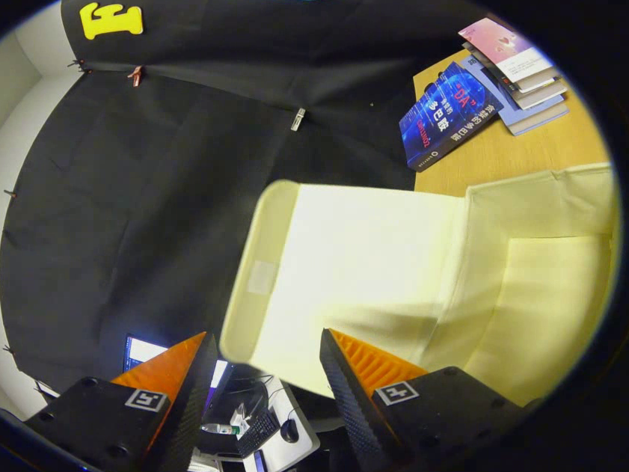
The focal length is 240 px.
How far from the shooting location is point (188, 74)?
714mm

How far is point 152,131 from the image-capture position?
0.707 metres

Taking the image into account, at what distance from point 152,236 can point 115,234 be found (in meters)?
0.154

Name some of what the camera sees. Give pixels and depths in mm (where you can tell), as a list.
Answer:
- wooden table (501, 155)
- pale yellow storage box (538, 293)
- blue book (449, 113): 368 mm
- white desk (298, 446)

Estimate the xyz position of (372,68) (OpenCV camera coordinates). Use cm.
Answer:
(24.2, -66.7, 65.7)

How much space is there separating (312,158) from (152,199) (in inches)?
23.92

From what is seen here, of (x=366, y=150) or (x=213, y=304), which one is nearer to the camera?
(x=213, y=304)

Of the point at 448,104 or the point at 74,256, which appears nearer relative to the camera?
the point at 448,104

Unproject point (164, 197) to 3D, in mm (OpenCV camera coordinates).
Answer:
(-506, -153, 715)

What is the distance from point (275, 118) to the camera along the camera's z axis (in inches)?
33.65

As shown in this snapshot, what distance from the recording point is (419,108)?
18.98 inches

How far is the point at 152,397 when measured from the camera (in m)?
0.053

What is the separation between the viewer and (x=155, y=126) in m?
0.711

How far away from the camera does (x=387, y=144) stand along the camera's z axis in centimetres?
96.2

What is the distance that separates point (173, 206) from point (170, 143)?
28.3 centimetres

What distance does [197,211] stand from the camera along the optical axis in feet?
2.497

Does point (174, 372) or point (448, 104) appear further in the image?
point (448, 104)

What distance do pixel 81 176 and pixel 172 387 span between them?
1051 millimetres
